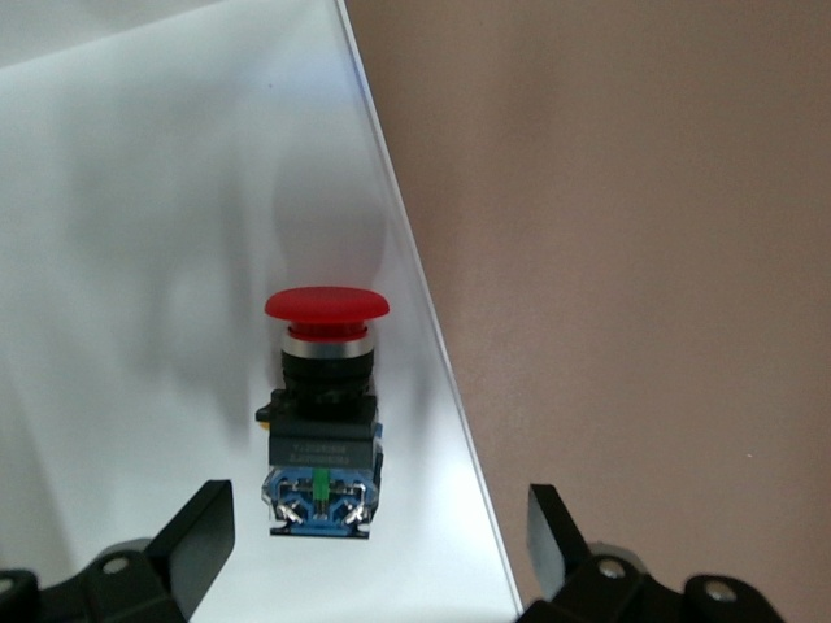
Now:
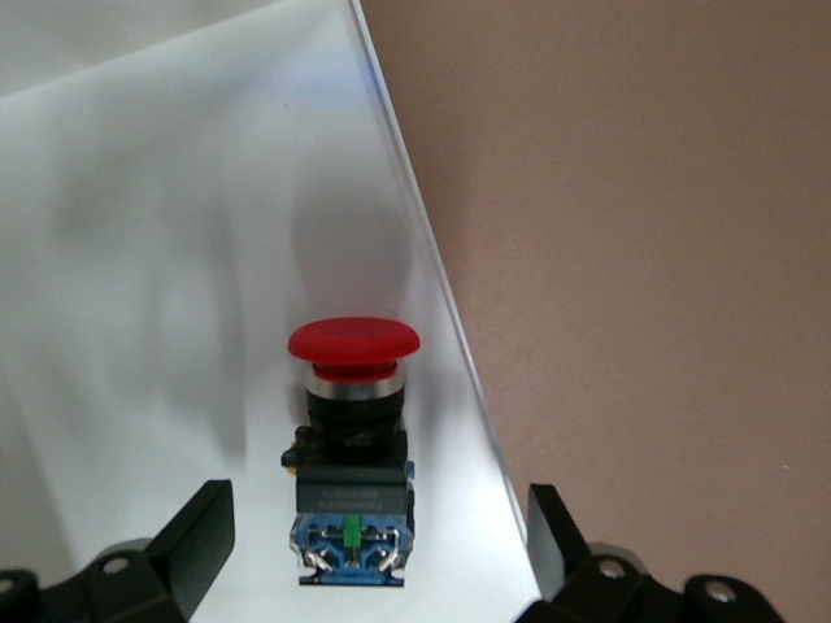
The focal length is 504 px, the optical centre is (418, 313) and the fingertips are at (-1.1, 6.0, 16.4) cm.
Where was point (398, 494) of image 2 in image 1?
[364, 449]
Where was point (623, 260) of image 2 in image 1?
[600, 252]
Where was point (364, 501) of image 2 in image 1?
[332, 455]
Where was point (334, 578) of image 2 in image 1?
[303, 529]
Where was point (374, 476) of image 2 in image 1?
[342, 432]
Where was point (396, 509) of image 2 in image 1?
[362, 464]
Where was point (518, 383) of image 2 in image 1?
[495, 369]
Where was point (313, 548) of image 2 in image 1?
[284, 500]
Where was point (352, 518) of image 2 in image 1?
[321, 472]
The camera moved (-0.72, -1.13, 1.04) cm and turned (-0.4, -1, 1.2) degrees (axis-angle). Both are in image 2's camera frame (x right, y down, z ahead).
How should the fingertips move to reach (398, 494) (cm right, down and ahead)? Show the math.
In image 1: (364, 449)
Lens distortion: small
Without the rotation = (364, 449) rotated by (0.4, 1, -1.2) degrees = (376, 446)
Shift in y = 446 − 494 = -48 px
Pixels from centre = 446 − 313 = 133 px
Depth = (focal length × move down − pixels from centre × move ahead) / shift = (504 × (-1.13) − 133 × 1.04) / (-48) = (-569.52 − 138.32) / (-48) = -707.84 / (-48) = 14.7 cm
Right of the camera = (x − centre x) × depth / focal length = (398 − 418) × 14.7 / 504 = -0.6 cm
Down from the camera = (y − centre y) × depth / focal length = (494 − 313) × 14.7 / 504 = 5.3 cm
Offset = (right, down, depth) − fingertips = (-0.6, 5.3, 14.7) − (-1.1, 6.0, 16.4) = (0.5, -0.7, -1.7) cm
Between the fingers? yes
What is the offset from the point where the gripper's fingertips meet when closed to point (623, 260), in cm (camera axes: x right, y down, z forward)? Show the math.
In image 1: (600, 252)
Lens distortion: small, but the parallax is too slight for a reliable depth
Depth by eye ≈ 31.5 cm
Right of the camera = (x − centre x) × depth / focal length = (623 − 418) × 31.5 / 504 = 12.8 cm
Down from the camera = (y − centre y) × depth / focal length = (260 − 313) × 31.5 / 504 = -3.3 cm
Offset = (right, down, depth) − fingertips = (12.8, -3.3, 31.5) − (-1.1, 6.0, 16.4) = (13.9, -9.3, 15.1) cm
Between the fingers? no
